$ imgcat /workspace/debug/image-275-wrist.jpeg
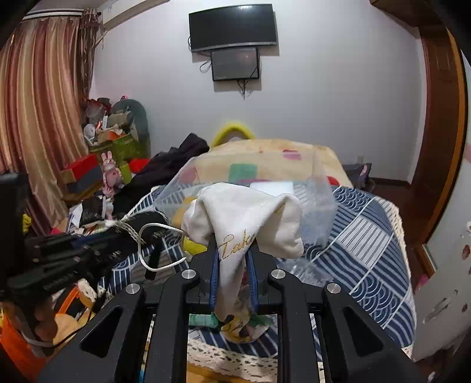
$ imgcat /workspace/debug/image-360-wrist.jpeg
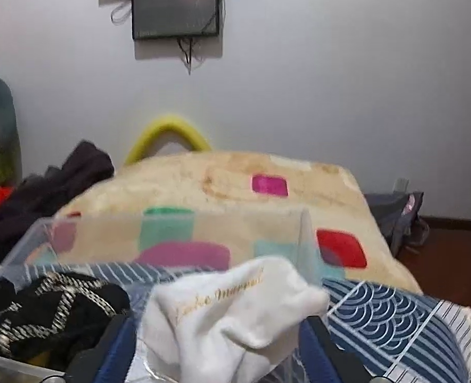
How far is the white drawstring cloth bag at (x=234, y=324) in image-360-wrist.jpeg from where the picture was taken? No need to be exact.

Approx. 16 centimetres.

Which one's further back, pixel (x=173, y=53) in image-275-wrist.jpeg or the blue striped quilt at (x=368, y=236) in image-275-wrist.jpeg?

Pixel (x=173, y=53) in image-275-wrist.jpeg.

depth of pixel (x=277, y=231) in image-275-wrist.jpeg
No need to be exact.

Approx. 12 centimetres.

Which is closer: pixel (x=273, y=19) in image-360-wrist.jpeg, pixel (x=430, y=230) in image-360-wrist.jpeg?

Pixel (x=273, y=19) in image-360-wrist.jpeg.

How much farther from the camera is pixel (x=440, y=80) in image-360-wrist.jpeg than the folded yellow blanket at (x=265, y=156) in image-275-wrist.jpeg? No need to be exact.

104 centimetres.

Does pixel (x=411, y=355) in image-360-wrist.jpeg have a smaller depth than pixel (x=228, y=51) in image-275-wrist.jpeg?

Yes.

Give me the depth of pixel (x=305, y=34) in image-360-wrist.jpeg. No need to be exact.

Approx. 135 centimetres.

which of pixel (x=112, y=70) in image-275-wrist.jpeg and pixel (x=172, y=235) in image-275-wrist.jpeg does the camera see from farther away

Pixel (x=112, y=70) in image-275-wrist.jpeg.

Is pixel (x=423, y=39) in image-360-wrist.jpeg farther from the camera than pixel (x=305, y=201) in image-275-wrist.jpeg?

Yes.

